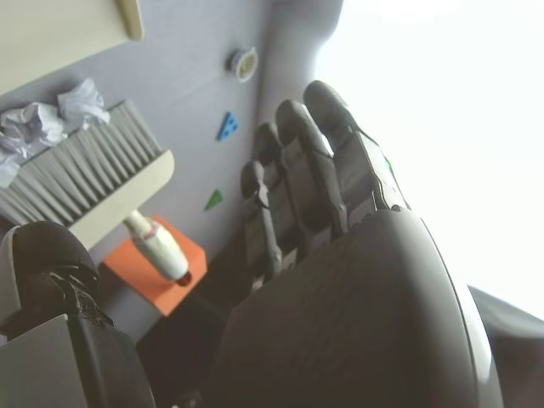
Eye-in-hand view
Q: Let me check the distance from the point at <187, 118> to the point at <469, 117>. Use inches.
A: 15.8 inches
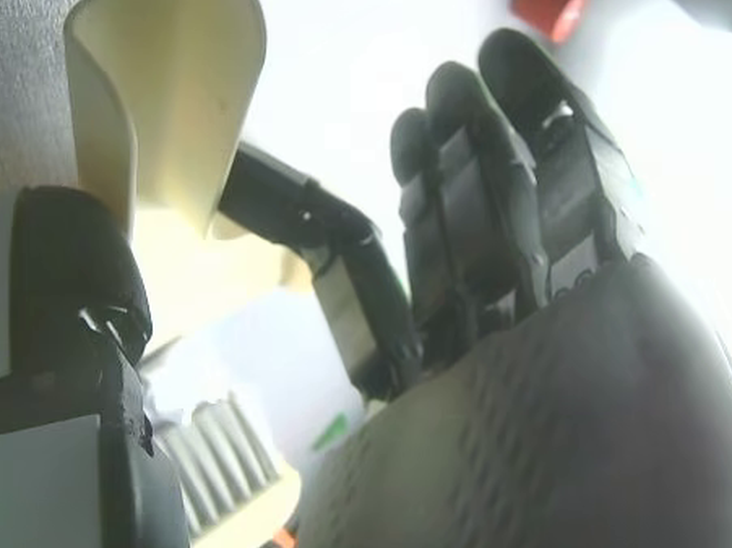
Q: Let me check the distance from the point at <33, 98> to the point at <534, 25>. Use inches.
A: 8.6 inches
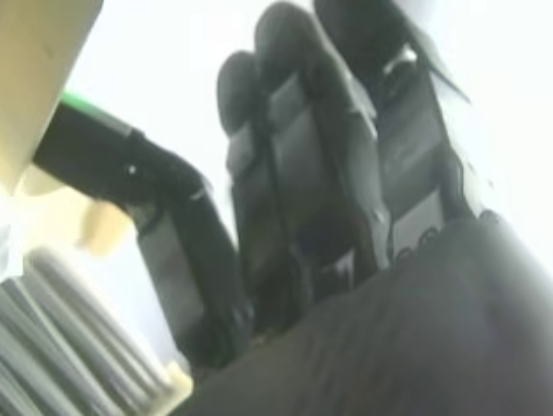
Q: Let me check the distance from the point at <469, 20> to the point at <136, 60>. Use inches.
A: 8.2 inches
